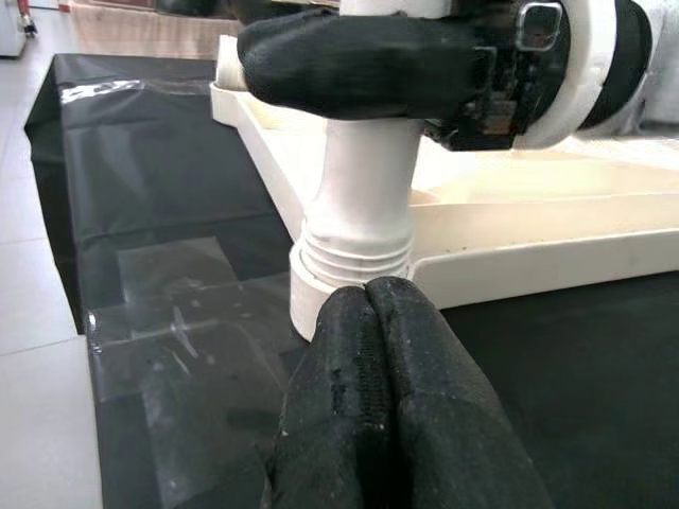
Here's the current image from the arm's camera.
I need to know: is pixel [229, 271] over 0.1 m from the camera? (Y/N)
Y
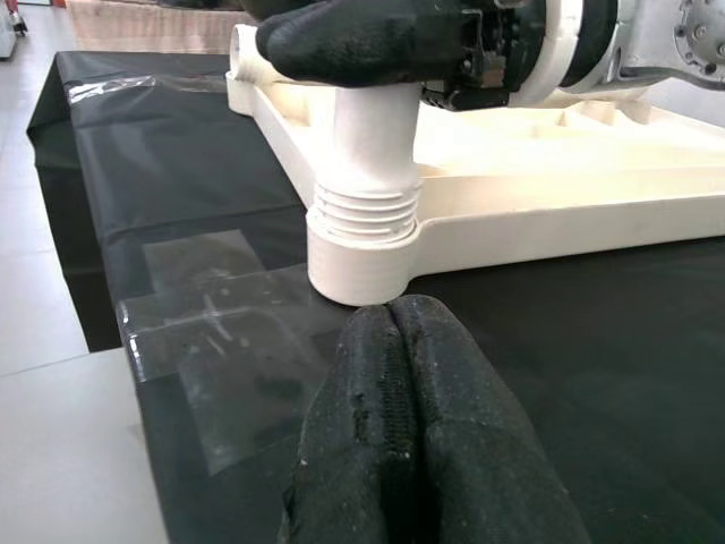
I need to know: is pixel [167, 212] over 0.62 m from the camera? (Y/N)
N
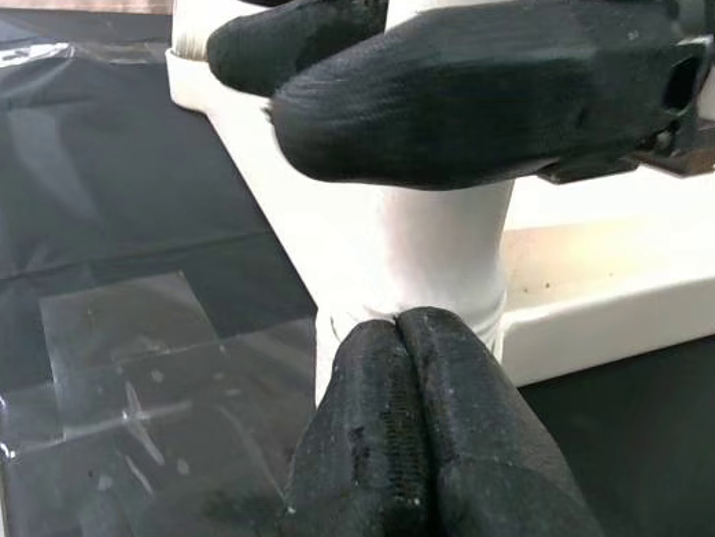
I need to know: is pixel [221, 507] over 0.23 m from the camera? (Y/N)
N
